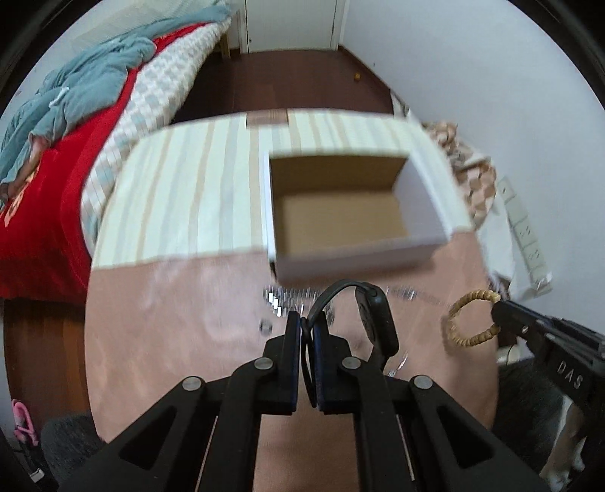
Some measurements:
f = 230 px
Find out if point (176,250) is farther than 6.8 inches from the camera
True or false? true
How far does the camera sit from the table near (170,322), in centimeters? about 22.5 centimeters
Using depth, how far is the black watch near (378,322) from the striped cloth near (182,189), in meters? about 0.308 meters
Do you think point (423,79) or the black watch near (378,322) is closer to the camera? the black watch near (378,322)
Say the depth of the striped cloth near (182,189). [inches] about 11.5 inches
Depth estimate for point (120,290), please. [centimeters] about 23.1 centimeters
